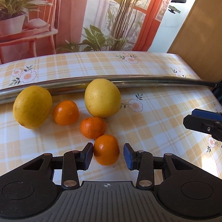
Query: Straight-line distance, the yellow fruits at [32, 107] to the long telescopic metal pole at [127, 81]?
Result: 17.2 centimetres.
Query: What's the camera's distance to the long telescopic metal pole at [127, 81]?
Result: 24.0 centimetres.
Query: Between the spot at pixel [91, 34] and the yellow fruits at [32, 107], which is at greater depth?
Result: The spot at pixel [91, 34].
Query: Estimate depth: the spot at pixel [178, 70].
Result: 38.6 centimetres.
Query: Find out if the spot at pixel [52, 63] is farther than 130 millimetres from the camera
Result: Yes.
